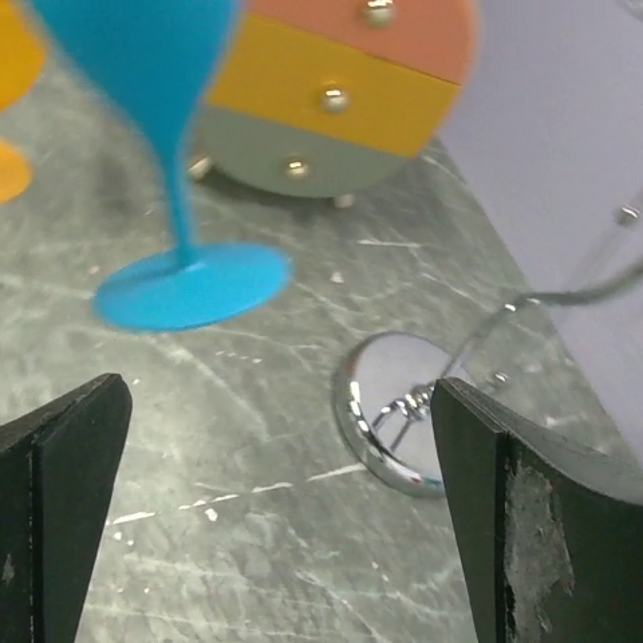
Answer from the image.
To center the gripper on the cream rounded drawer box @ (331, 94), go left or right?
right
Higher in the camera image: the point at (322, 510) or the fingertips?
the fingertips
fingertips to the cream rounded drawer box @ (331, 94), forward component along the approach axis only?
around 35 centimeters
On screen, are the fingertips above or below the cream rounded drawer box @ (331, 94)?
below
